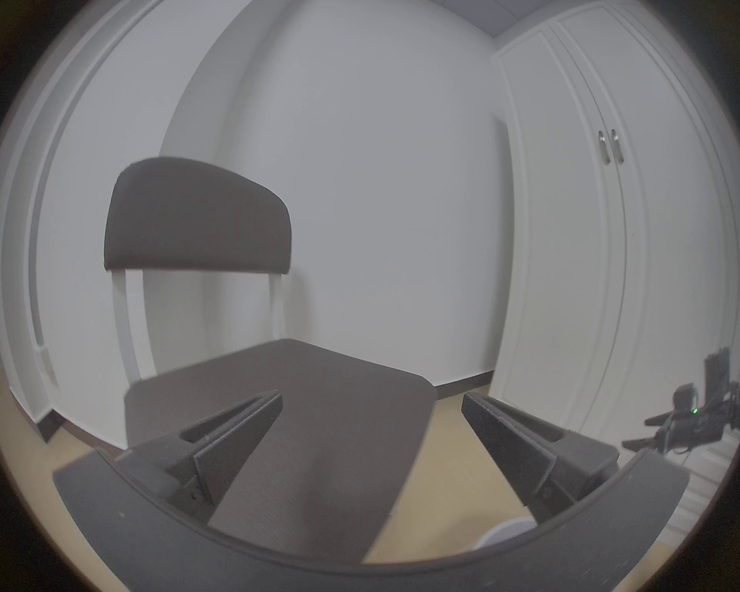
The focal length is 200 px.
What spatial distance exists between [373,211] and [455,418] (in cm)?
92.1

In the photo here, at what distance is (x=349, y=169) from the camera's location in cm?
61.0

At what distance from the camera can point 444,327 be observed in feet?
2.74

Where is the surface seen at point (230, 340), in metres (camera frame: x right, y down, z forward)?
(-0.455, 0.143, 0.564)

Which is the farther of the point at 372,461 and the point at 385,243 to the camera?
the point at 385,243

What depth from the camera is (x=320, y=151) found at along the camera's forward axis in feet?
1.86

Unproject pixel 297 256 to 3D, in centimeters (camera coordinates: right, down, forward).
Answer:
(-22.9, -12.7, 60.6)

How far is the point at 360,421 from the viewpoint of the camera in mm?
212

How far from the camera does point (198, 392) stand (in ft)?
0.67

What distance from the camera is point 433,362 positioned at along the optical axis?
2.771ft

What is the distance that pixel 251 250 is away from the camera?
369 millimetres

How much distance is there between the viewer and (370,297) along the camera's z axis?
2.311 ft

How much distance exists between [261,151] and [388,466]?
811 millimetres

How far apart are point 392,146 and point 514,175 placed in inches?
19.31

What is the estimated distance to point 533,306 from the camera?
57.3cm

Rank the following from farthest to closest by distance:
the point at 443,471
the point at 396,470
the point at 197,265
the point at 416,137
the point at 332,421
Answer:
1. the point at 416,137
2. the point at 443,471
3. the point at 197,265
4. the point at 332,421
5. the point at 396,470

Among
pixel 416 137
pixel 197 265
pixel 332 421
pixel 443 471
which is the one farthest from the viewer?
pixel 416 137

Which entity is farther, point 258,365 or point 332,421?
point 258,365

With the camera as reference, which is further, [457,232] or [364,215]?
[457,232]

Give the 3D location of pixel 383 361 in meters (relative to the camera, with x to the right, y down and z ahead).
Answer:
(0.054, 0.252, 0.756)

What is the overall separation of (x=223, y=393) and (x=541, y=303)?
85.1 cm

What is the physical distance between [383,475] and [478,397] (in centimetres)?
13.7

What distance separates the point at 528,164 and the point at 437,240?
476 mm
